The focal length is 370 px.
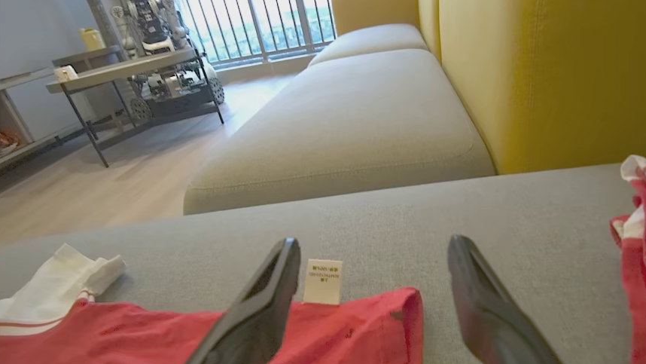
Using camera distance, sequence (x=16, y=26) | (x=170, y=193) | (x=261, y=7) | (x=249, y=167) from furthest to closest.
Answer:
1. (x=261, y=7)
2. (x=16, y=26)
3. (x=170, y=193)
4. (x=249, y=167)

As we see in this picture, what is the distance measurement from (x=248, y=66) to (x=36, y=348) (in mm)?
3968

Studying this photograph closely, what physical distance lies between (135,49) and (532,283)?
3178 mm

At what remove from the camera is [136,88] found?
301.0 cm

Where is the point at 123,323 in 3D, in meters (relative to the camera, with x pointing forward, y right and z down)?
(0.284, -0.147, 0.105)

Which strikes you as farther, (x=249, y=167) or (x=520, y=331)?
(x=249, y=167)

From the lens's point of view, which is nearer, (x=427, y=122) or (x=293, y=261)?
(x=293, y=261)

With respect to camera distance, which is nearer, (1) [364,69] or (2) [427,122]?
(2) [427,122]

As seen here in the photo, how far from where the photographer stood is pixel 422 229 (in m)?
0.333

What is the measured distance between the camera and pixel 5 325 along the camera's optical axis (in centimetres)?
32.8

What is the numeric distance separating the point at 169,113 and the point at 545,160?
289.6cm

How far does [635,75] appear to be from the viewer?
1.439 ft

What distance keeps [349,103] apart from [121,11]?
2.561 meters

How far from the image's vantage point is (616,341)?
189 mm

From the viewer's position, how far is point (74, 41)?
10.461 feet

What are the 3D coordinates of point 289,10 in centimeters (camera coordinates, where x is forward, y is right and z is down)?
(384.1, -31.2, -166.2)

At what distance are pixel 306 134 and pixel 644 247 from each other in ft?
2.010

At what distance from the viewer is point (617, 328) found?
0.195 m

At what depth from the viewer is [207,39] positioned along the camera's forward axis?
13.481 feet

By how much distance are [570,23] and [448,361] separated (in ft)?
1.471

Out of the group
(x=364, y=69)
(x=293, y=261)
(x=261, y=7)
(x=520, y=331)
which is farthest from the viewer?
(x=261, y=7)

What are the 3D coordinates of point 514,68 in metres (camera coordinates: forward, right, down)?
(0.516, 0.271, -0.162)

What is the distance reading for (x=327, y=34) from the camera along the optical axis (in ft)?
12.648
